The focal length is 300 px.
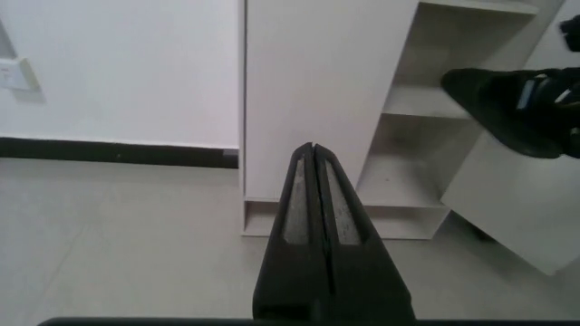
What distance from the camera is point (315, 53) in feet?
1.604

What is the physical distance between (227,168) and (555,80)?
81.1cm

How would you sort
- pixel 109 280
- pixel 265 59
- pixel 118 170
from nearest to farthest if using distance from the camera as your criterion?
pixel 265 59
pixel 109 280
pixel 118 170

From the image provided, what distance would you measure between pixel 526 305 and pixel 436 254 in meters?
0.237

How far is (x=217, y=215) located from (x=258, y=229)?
0.425ft

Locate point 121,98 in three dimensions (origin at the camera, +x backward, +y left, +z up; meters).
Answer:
(-0.823, 0.465, 0.193)

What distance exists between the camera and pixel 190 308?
2.133 ft

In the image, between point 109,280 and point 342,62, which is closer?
point 342,62

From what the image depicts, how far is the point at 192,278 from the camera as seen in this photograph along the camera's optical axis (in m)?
0.699

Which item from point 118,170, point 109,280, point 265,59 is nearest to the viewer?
point 265,59

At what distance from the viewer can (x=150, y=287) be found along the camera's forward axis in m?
0.674

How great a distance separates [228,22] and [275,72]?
315mm

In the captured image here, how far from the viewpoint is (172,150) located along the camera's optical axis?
0.920 metres

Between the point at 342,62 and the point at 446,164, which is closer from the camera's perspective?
the point at 342,62

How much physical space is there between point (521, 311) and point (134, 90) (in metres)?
1.170

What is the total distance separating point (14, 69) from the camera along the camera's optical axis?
2.407 feet

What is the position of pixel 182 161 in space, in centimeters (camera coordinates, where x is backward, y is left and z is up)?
(-94.8, 33.5, 1.5)

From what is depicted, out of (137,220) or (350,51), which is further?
(137,220)

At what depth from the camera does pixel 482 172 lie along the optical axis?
2.143ft

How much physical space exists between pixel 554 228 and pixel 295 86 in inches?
23.63

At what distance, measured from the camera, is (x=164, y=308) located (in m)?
0.643

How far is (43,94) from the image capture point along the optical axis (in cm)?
80.3

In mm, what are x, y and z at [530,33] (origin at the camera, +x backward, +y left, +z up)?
(-534, -460, 248)
